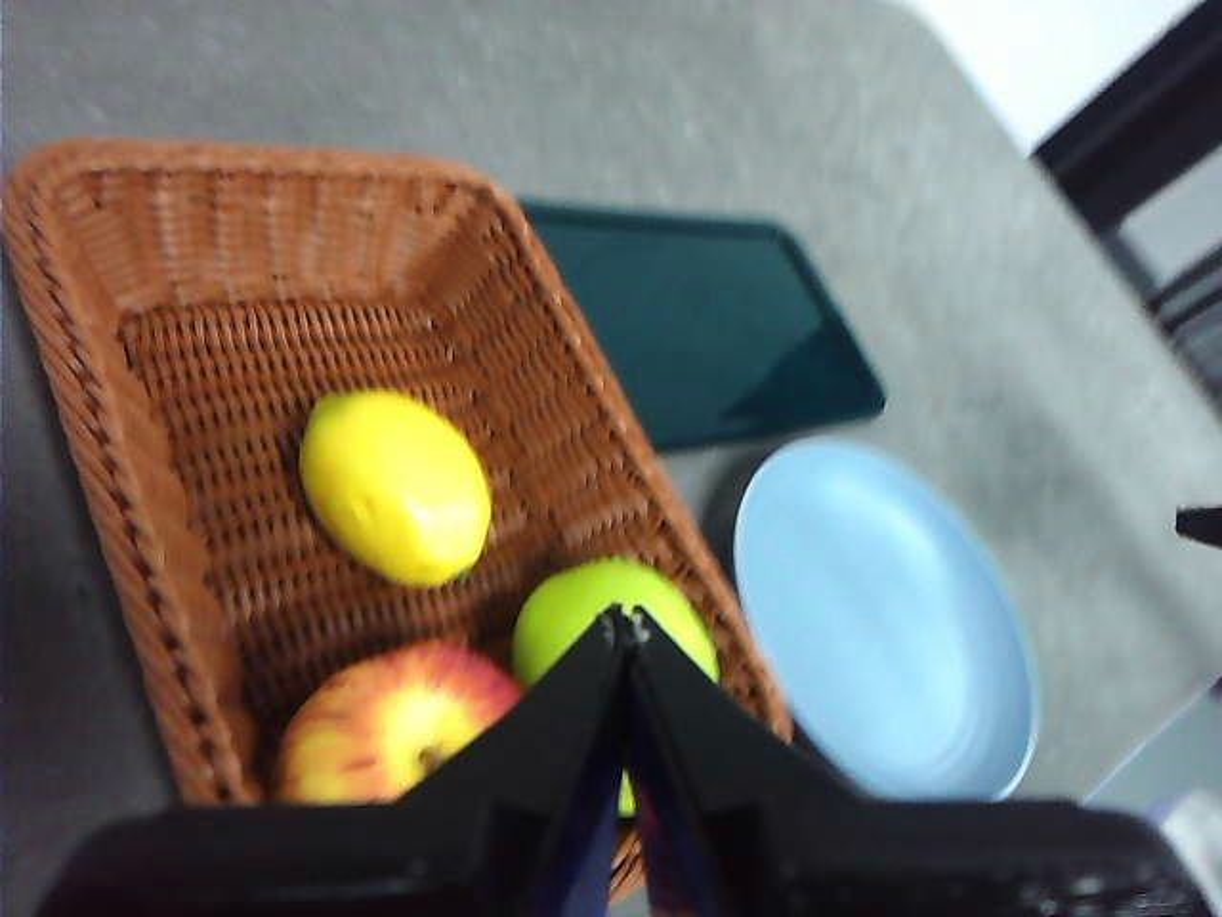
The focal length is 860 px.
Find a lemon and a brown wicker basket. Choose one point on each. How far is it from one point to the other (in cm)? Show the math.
Lemon: at (396, 484), depth ≈ 28.9 cm
Brown wicker basket: at (212, 251), depth ≈ 34.1 cm
Gap in the image plane ≈ 12.4 cm
Depth gap = 34.1 - 28.9 = 5.2 cm
Total distance = √(gap in the image plane² + depth gap²) = √(12.4² + 5.2²) = 13.4 cm
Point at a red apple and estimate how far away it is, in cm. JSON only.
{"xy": [392, 717], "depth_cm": 23.7}
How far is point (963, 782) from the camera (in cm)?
43.6
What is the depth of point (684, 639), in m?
0.29
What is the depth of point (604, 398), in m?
0.36
